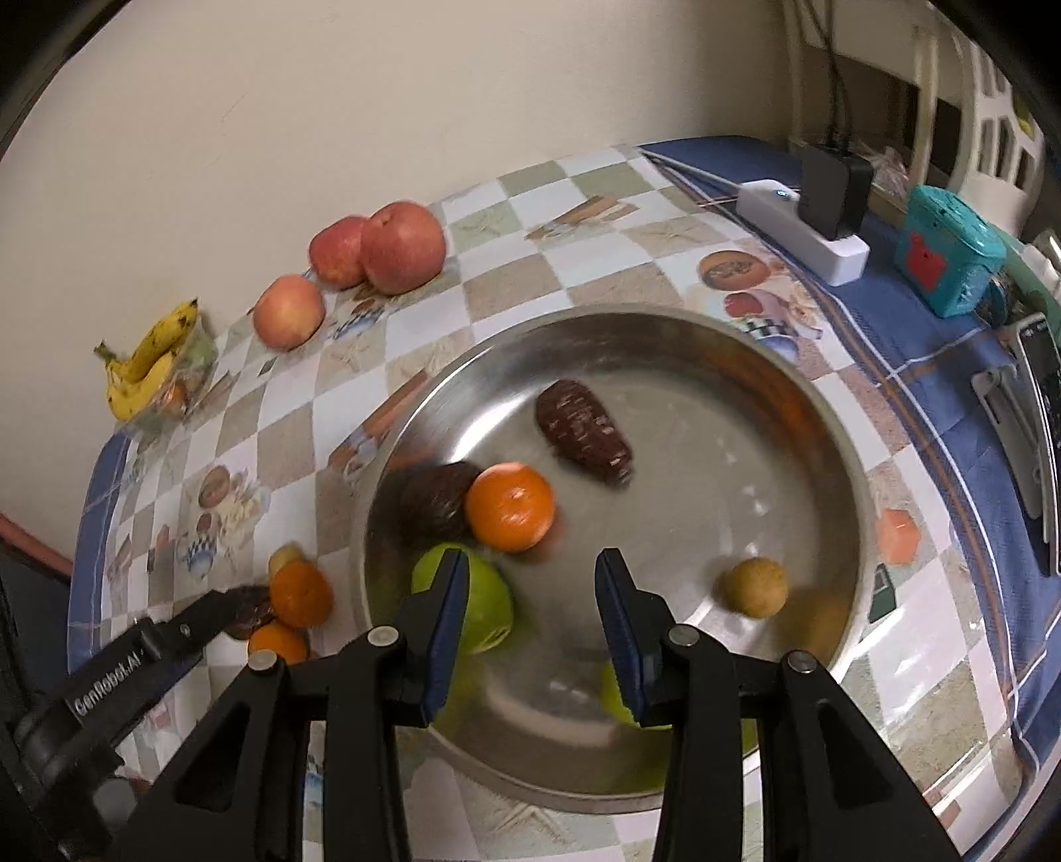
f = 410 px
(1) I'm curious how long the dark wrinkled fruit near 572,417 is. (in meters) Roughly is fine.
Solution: Around 0.06 meters.
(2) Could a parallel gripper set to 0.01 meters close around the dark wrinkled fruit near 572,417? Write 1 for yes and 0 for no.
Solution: 0
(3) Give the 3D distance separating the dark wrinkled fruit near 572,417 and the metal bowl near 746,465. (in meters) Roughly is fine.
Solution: Around 0.09 meters.
